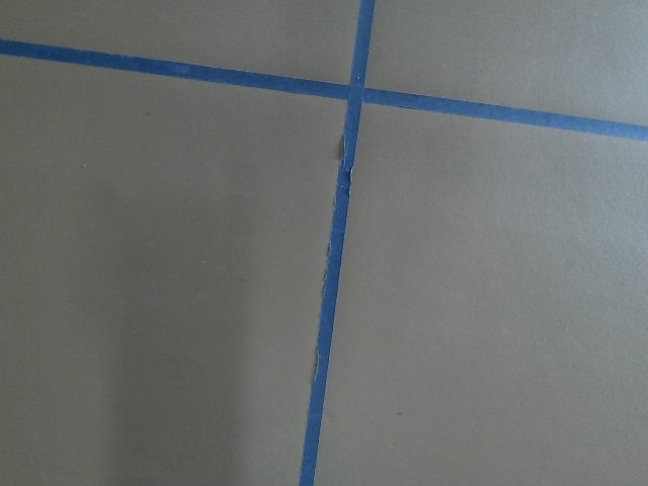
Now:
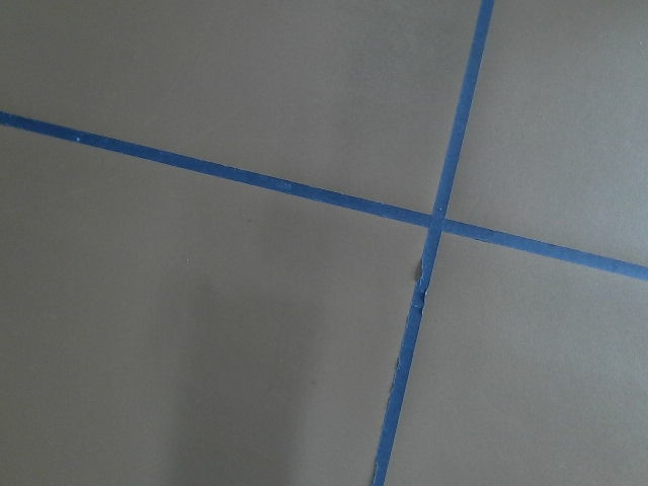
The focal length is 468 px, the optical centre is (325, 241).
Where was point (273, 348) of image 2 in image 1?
[195, 250]
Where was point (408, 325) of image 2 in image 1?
[336, 208]
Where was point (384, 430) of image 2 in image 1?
[322, 319]
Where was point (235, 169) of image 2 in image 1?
[123, 57]
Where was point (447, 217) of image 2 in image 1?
[366, 86]
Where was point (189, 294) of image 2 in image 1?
[93, 202]
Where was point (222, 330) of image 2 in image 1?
[136, 237]
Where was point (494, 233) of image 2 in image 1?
[418, 98]
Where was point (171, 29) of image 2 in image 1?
out of view
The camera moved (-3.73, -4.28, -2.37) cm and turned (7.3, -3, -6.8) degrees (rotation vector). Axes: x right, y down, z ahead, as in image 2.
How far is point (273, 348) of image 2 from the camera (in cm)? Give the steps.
In image 1: (195, 250)
Lens distortion: small
Without the rotation = (195, 250) rotated by (-7.3, 3, 6.8) degrees = (216, 295)
Shift in x = 216 - 273 = -57 px
Pixels from centre = 216 - 325 = -109 px
Depth = (focal length × move right - pixels from centre × move ahead) / shift = (468 × (-3.73) - (-109) × (-2.37)) / (-57) = (-1745.64 - 258.33) / (-57) = -2003.97 / (-57) = 35.2 cm
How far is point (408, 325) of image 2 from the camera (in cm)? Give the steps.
In image 1: (336, 208)
Lens distortion: small
Without the rotation = (336, 208) rotated by (-7.3, 3, 6.8) degrees = (361, 271)
Shift in y = 271 - 325 = -54 px
Pixels from centre = 271 - 241 = 30 px
Depth = (focal length × move down - pixels from centre × move ahead) / shift = (468 × (-4.28) - 30 × (-2.37)) / (-54) = (-2003.04 - (-71.1)) / (-54) = -1931.94 / (-54) = 35.8 cm
